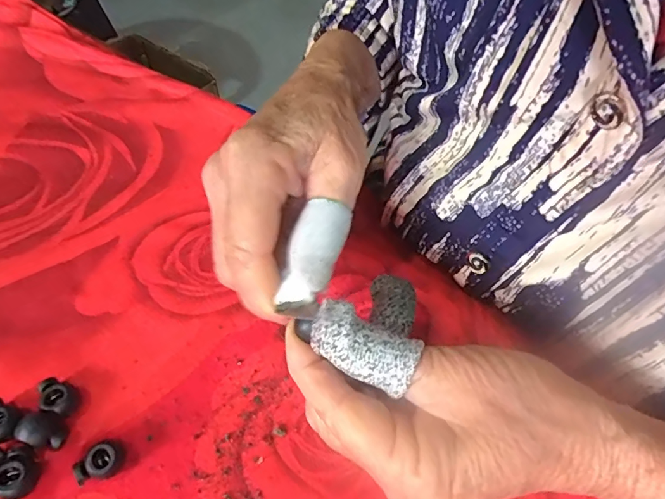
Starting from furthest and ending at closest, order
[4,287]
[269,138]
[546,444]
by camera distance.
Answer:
[4,287] → [269,138] → [546,444]

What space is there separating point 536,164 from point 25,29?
42.1cm

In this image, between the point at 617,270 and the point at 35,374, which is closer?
the point at 617,270

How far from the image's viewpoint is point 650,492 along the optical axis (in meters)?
0.152

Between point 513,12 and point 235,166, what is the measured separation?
122 millimetres

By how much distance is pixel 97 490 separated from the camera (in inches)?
7.46

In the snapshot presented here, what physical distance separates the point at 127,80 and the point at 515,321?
327 millimetres

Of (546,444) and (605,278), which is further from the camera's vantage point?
(605,278)

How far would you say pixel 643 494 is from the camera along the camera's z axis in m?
0.153

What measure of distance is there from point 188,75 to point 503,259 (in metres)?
0.884

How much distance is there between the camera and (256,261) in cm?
17.7

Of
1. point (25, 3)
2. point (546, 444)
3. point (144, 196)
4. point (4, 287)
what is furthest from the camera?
point (25, 3)

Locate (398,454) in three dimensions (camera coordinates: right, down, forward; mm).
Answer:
(23, 70, 153)

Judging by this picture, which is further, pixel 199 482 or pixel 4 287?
pixel 4 287

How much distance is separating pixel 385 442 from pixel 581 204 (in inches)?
4.67

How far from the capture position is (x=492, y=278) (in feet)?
0.730

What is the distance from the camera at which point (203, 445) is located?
0.204 metres

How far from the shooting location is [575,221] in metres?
0.179

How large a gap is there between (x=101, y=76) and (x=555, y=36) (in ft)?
1.080

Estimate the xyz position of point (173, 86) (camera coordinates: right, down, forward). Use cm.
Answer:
(-12.1, -12.5, 34.1)

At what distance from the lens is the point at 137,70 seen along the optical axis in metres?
0.347

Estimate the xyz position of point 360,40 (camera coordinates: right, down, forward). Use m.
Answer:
(0.017, -0.127, 0.271)

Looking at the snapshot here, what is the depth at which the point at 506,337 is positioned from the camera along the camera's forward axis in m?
0.232
